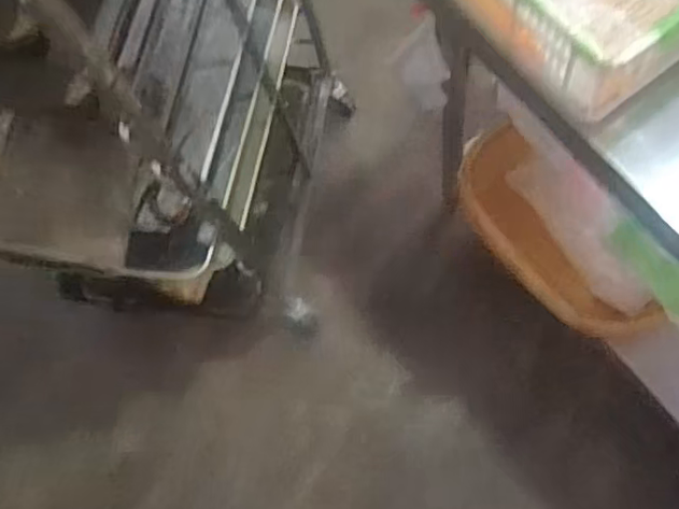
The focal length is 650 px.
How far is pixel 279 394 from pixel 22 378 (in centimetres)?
58.9

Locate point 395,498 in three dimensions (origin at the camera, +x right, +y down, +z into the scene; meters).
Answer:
(0.133, 0.515, 1.393)

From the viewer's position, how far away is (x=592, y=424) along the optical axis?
1.33 metres

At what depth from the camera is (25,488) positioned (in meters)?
1.51

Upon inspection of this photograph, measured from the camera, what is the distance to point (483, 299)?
1.43 metres

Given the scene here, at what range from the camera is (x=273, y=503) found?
1421 millimetres

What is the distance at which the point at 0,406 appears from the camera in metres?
1.64

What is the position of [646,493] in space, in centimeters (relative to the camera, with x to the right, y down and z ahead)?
(65.2, 50.7, 128.2)

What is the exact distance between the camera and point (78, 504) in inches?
59.34

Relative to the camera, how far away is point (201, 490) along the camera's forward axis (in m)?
1.48

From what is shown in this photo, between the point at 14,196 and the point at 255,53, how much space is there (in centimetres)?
45.9

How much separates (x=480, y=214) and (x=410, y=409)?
21.07 inches

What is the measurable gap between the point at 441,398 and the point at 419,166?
1.909ft

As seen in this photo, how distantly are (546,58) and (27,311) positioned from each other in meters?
1.37

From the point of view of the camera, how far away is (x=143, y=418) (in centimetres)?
154.1

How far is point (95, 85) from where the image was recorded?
71.2 centimetres

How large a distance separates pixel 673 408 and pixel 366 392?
0.64m

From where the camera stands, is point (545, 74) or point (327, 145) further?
point (327, 145)

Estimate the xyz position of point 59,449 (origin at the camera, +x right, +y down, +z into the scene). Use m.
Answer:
(-0.555, 0.406, 1.536)
